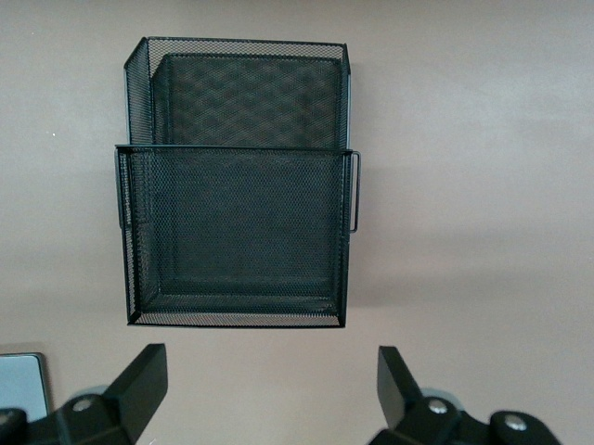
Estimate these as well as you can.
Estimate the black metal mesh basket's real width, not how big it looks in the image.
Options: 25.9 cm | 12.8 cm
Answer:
25.9 cm
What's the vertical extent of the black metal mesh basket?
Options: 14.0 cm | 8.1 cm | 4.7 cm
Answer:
14.0 cm
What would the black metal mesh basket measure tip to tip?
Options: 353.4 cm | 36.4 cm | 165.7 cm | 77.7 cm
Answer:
36.4 cm
